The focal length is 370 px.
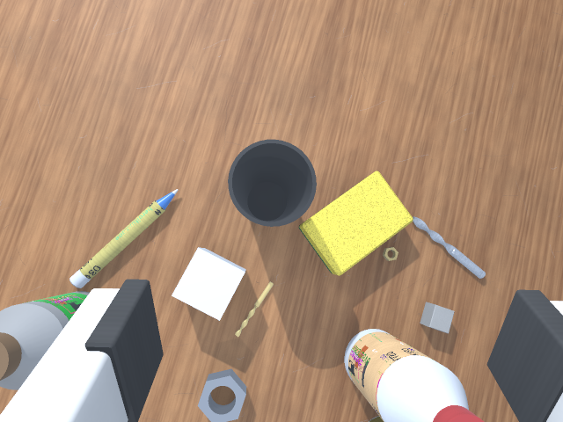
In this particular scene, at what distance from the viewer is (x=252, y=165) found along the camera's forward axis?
0.312 m

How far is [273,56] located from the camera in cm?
39.5

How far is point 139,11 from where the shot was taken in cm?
38.9

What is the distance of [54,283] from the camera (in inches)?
13.87

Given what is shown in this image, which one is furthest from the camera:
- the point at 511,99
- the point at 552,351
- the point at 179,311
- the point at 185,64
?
the point at 511,99

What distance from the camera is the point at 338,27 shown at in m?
0.405

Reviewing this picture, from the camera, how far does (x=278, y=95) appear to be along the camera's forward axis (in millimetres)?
391

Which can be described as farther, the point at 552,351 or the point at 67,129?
the point at 67,129

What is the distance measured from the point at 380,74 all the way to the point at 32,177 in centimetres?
37.4

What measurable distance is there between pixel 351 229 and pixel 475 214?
149mm

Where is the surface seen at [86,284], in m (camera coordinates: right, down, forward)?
(-0.188, 0.071, 0.354)

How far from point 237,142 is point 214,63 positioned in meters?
0.089

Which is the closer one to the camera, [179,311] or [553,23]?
[179,311]

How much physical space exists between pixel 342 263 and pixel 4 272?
0.321 metres

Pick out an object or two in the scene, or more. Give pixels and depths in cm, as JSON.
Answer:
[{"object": "nut", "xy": [216, 409], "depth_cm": 34.0}, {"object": "bottle", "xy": [404, 381], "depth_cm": 25.0}, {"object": "sponge", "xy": [355, 223], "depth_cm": 34.9}, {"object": "block", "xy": [208, 282], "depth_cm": 31.8}, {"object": "cup", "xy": [272, 183], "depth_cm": 37.6}]

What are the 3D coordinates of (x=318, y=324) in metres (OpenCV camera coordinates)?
(0.037, 0.114, 0.367)

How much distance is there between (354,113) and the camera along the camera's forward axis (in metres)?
0.395

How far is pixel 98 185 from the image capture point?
1.200 ft
